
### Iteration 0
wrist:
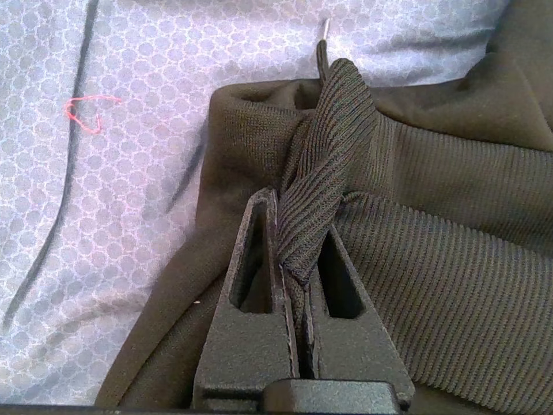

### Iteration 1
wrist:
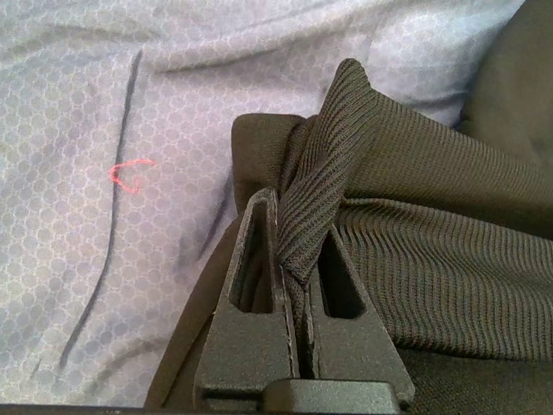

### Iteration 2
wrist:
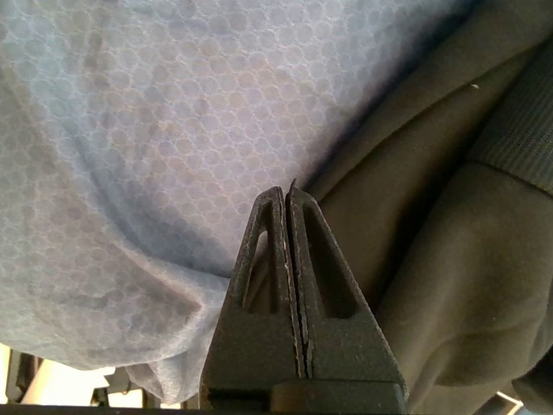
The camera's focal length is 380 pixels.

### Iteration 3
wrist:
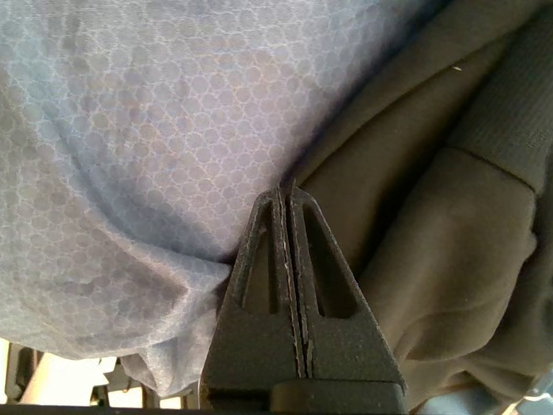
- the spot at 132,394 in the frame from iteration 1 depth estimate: 0.19 meters.
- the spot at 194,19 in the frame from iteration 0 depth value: 0.21 meters.
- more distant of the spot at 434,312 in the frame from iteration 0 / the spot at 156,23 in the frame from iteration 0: The spot at 156,23 in the frame from iteration 0.
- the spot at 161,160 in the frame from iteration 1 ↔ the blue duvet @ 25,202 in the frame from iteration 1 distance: 0.08 meters.
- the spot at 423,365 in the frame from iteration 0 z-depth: 0.15 meters.
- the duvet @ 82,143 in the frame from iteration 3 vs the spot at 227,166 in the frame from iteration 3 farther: The spot at 227,166 in the frame from iteration 3.
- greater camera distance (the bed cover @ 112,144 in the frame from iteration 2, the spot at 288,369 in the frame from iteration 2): The bed cover @ 112,144 in the frame from iteration 2.
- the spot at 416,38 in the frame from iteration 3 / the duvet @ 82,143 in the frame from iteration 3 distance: 0.15 meters.
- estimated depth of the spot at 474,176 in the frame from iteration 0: 0.19 meters.
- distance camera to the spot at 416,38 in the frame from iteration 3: 0.17 meters.
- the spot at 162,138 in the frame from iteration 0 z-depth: 0.19 meters.
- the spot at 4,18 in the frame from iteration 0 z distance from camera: 0.18 meters.
